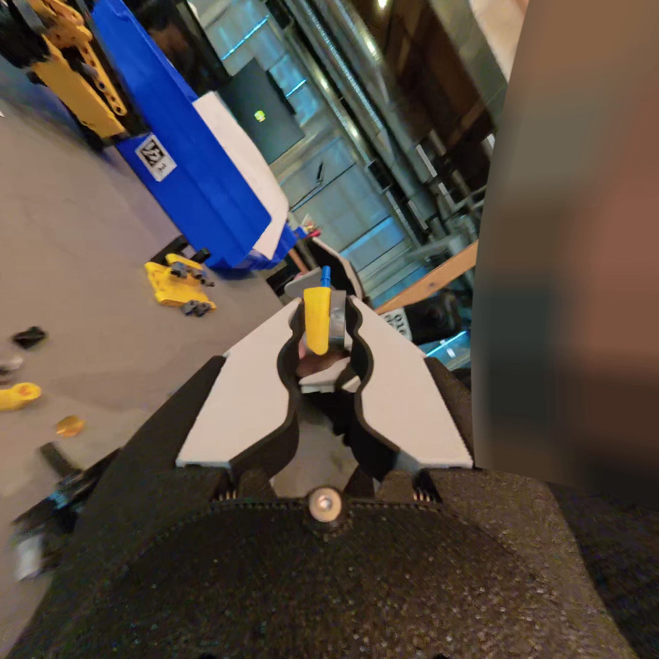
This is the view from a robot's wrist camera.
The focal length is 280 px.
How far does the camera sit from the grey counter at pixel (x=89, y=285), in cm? 17.0
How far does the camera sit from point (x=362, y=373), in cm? 10.3
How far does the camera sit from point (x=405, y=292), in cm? 278.9
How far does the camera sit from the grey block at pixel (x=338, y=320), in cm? 14.4
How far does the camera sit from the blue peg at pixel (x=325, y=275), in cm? 16.1
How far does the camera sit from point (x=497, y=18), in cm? 189.4
